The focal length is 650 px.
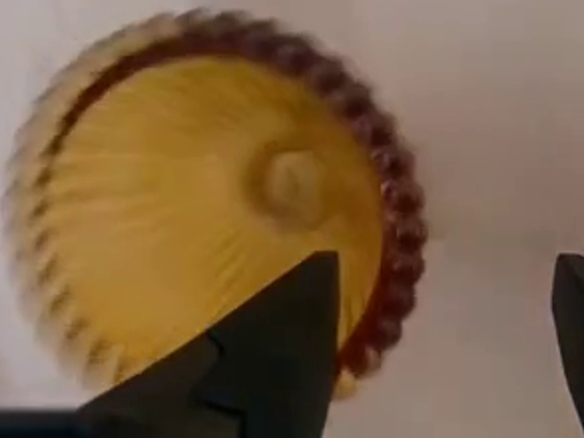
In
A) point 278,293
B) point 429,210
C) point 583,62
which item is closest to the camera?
point 278,293

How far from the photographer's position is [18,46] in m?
0.217

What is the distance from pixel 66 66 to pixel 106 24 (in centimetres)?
1.9

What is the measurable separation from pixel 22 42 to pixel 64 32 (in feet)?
0.050

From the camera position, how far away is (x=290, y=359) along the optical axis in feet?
0.246

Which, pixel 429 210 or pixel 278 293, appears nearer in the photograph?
pixel 278 293

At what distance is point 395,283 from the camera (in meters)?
0.117

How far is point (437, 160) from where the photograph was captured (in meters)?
0.180

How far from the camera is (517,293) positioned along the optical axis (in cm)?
17.9

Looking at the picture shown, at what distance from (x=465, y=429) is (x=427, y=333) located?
0.031 metres

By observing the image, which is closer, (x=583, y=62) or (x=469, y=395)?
(x=583, y=62)

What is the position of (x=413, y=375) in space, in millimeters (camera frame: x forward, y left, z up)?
(193, -37, -47)

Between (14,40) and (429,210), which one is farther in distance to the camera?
(14,40)

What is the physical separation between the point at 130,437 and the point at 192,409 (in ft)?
0.062

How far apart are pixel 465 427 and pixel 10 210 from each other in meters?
0.161

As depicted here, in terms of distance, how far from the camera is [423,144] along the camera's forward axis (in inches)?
7.12

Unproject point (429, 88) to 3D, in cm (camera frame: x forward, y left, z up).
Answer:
(17.8, -3.9, 3.7)

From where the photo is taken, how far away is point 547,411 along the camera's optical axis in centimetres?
18.2

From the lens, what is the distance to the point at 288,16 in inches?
7.37

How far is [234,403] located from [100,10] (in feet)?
0.569

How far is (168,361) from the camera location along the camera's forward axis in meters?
0.072

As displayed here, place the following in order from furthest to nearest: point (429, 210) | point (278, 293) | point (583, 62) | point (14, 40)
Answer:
point (14, 40) > point (429, 210) > point (583, 62) > point (278, 293)

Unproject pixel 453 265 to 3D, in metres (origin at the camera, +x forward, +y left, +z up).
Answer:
(0.184, -0.047, -0.014)
